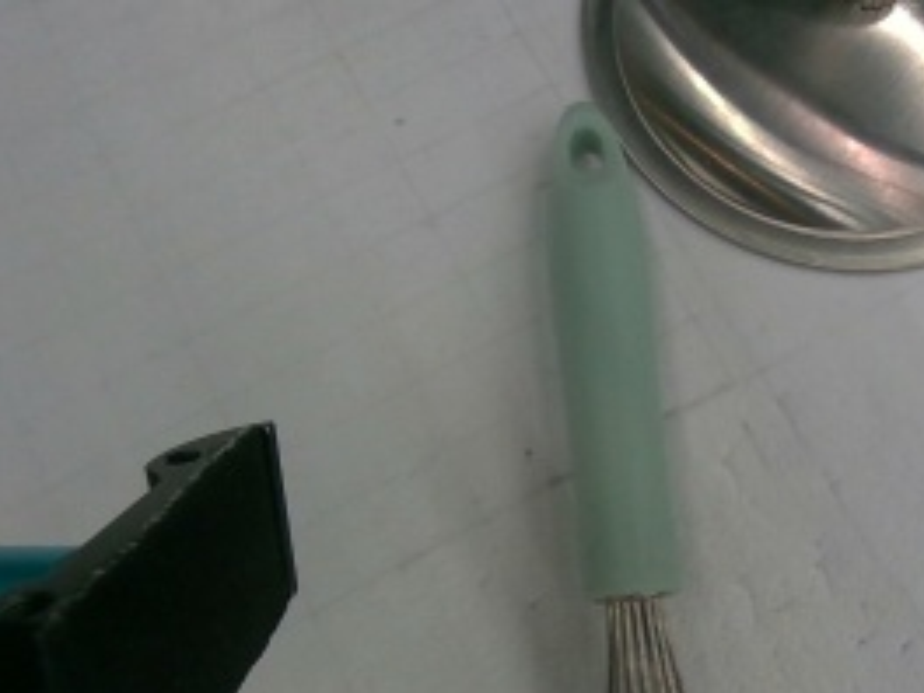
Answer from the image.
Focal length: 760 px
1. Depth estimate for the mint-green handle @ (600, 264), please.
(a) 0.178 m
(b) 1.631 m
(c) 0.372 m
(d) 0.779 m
a
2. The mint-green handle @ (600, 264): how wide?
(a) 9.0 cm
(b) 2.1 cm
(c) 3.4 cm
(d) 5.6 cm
b
